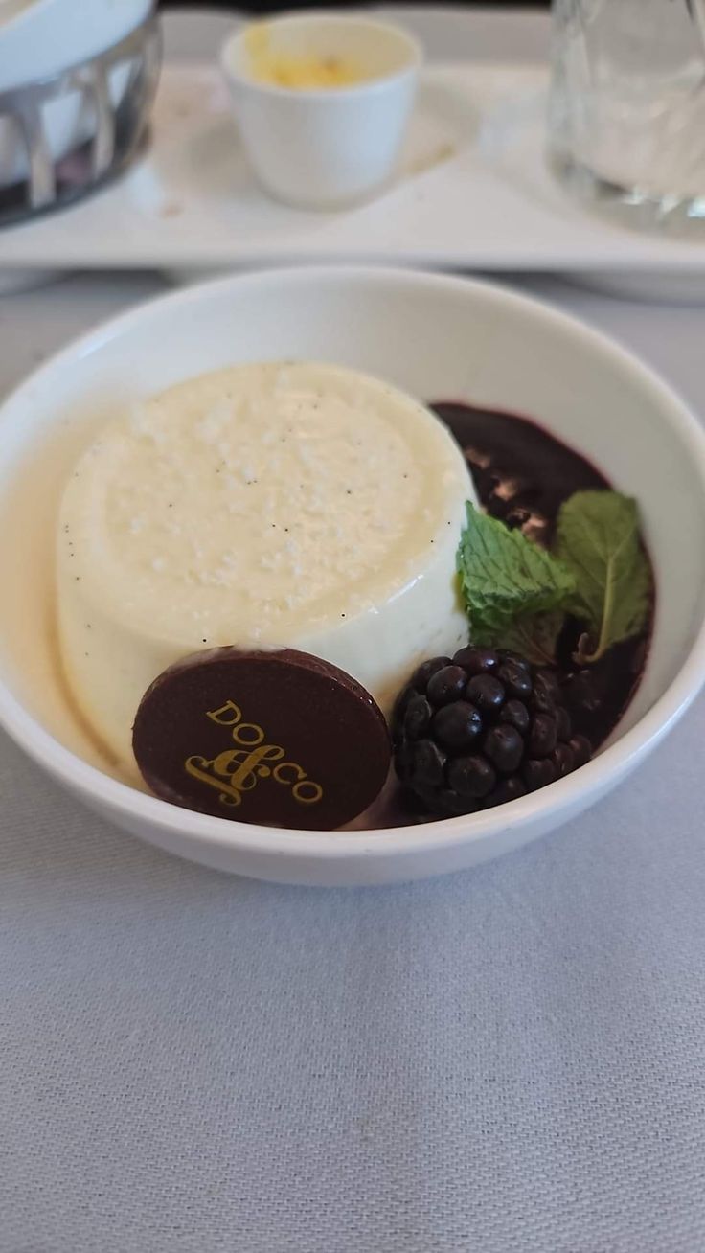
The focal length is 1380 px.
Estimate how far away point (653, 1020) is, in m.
0.195
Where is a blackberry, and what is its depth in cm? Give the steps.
Location: (482, 732)
Opposite edges: (395, 741), (570, 719)
Apparent size = √((570 − 395)² + (741 − 719)²) = 176 px
Actual size ≈ 2.6 cm
Distance from the camera = focal length × actual size ÷ apparent size = 1380 × 2.6 ÷ 176 = 20.4 cm
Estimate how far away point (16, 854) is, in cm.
21.4
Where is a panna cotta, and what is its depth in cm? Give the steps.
Location: (260, 535)
Opposite edges: (60, 592), (469, 479)
Apparent size = √((469 − 60)² + (592 − 479)²) = 424 px
Actual size ≈ 6.9 cm
Distance from the camera = focal length × actual size ÷ apparent size = 1380 × 6.9 ÷ 424 = 22.5 cm
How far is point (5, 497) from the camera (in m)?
0.236
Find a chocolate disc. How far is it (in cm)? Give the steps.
Location: (263, 739)
Opposite edges: (135, 720), (388, 758)
Apparent size = √((388 − 135)² + (758 − 720)²) = 256 px
Actual size ≈ 3.7 cm
Distance from the camera = focal length × actual size ÷ apparent size = 1380 × 3.7 ÷ 256 = 19.9 cm
